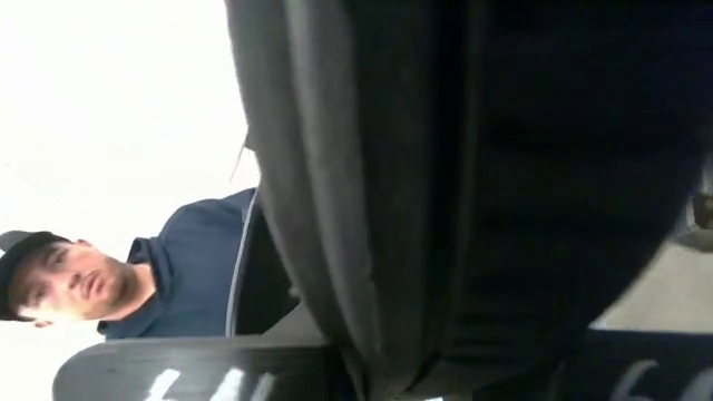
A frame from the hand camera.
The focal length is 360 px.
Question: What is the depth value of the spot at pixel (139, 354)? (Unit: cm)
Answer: Roughly 3.5 cm.

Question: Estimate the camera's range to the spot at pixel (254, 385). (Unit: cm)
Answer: I'd say 3.6 cm.

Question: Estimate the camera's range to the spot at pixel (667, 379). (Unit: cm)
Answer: 3.7 cm, roughly.

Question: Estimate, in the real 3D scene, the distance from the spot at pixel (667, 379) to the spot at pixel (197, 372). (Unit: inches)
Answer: 1.9 in

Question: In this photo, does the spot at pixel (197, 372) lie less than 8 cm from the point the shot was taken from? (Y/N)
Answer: Y.

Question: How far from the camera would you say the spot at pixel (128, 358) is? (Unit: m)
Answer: Around 0.035 m.

